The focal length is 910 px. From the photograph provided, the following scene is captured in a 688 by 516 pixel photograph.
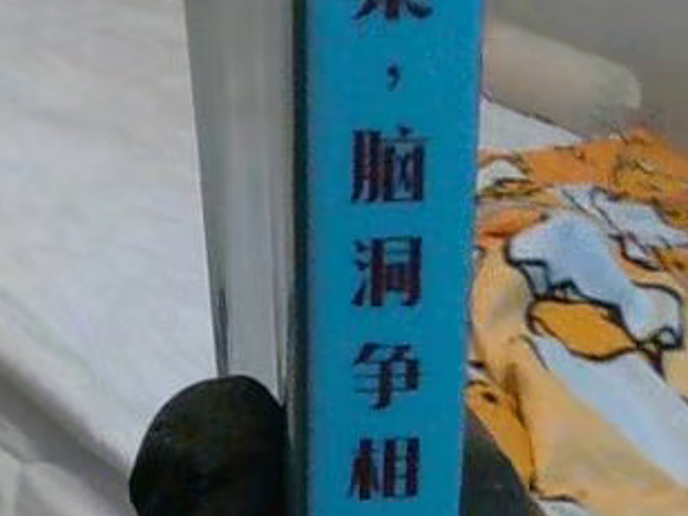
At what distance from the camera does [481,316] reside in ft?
1.777

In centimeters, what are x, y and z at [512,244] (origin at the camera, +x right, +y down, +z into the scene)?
(10.8, -0.6, 59.7)

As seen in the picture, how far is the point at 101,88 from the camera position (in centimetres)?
84.1

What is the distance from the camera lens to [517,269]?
1.896ft

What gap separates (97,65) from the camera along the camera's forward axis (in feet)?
2.943

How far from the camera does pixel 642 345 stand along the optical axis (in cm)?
58.6

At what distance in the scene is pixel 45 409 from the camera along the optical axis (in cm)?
41.9

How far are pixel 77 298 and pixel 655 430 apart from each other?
332 millimetres

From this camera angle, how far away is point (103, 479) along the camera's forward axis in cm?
39.7

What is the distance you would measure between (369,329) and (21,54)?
874 mm

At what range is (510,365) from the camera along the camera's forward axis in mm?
494

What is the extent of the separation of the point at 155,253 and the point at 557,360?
257mm

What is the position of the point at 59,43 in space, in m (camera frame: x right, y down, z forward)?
(-0.289, -0.217, 0.925)

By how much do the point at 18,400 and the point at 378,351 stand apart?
407 millimetres

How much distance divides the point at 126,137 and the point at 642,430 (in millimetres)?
461

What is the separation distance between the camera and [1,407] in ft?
1.405

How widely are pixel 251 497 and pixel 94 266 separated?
0.494 metres

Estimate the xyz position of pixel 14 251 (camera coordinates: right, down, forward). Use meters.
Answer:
(-0.197, -0.004, 0.530)
